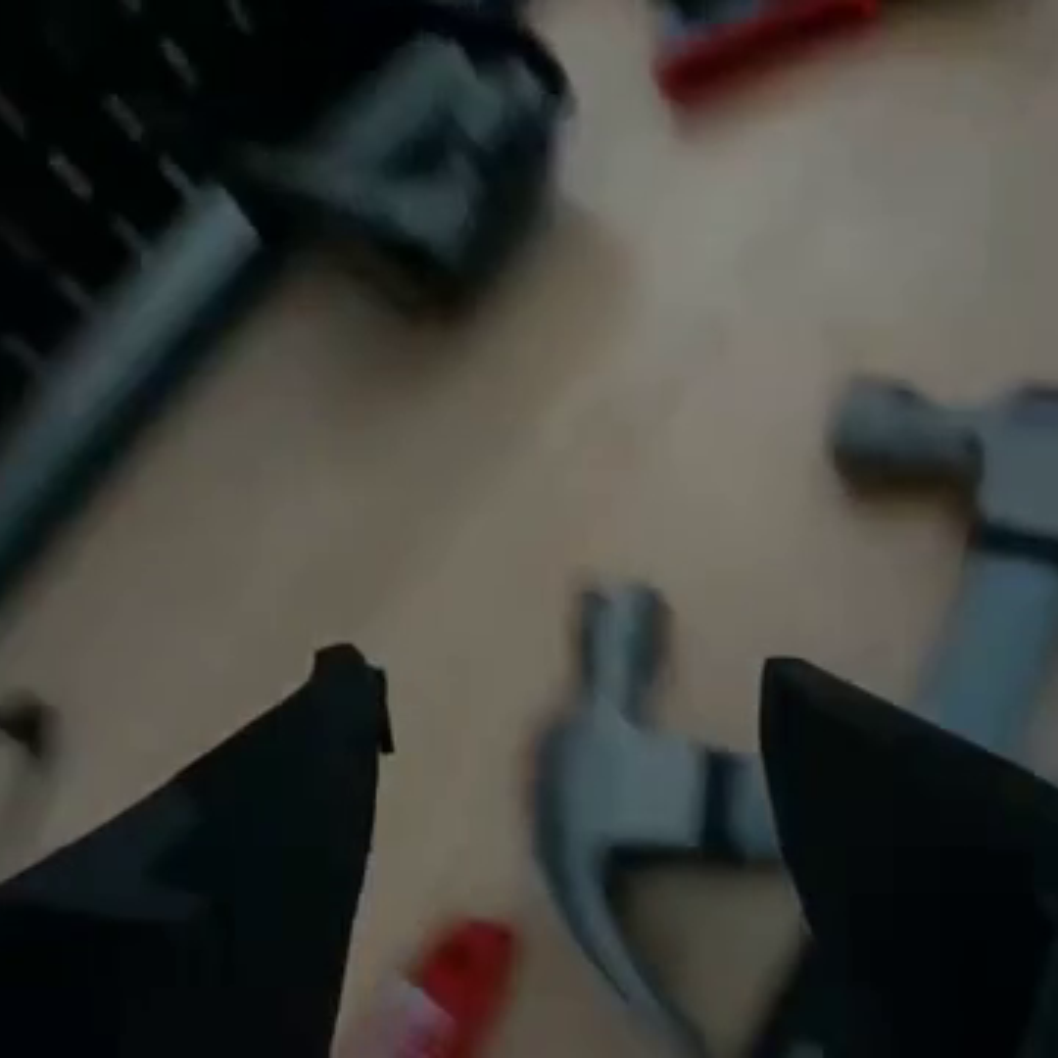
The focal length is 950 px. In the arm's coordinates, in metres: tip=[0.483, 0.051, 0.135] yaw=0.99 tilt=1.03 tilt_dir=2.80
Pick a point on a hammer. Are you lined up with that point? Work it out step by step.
Hammer: at (633, 824)
Going straight down, the gripper lands at: (748, 954)
Error right in the image ≈ -0.019 m
Error up in the image ≈ 0.026 m
Image right, in the arm's axes = (cos(yaw), sin(yaw)) = (cos(0.99), sin(0.99)) = (0.549, 0.836)
Image up, in the arm's axes = (-sin(yaw), cos(yaw)) = (-0.836, 0.549)
Move = error right * image right + error up * image up = -0.019 * (0.549, 0.836) + 0.026 * (-0.836, 0.549) = (-0.032, -0.002) m
New position = tip + move = (0.483, 0.051) + (-0.032, -0.002) = (0.451, 0.049) m
Distance to move = sqrt((-0.032)^2 + (-0.002)^2) = 0.032 m
Lined up (within 0.02 m)? 0.032 >= 0.02, so no
